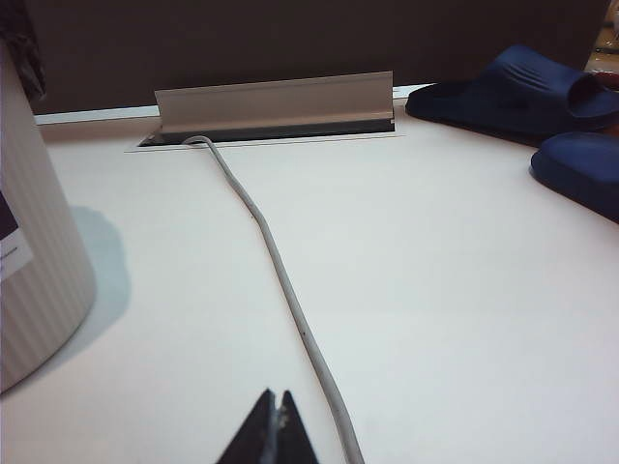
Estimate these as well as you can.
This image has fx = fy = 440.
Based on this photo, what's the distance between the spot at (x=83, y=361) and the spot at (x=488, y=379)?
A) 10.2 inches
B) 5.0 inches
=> A) 10.2 inches
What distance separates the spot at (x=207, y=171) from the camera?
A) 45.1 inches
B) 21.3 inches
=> B) 21.3 inches
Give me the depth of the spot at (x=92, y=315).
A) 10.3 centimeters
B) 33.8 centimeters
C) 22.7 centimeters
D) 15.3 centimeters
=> B) 33.8 centimeters
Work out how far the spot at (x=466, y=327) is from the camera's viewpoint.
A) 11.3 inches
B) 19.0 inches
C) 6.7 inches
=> A) 11.3 inches
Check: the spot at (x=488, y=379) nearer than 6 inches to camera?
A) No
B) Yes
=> A) No
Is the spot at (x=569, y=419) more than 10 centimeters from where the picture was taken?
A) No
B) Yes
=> B) Yes
